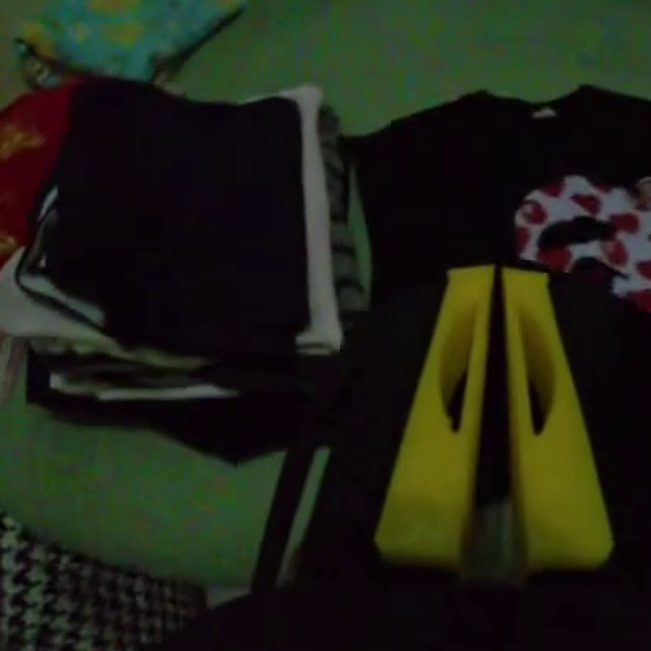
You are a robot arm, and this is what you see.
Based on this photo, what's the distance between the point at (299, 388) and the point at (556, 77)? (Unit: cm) 92.2 cm.
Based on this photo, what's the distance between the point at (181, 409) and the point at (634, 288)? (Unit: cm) 63.3 cm.
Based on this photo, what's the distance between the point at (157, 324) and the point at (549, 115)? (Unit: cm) 79.0 cm.
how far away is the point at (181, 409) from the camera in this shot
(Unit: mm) 575 mm.
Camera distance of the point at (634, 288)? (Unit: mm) 516 mm.
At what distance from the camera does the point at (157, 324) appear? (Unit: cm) 48.3 cm.
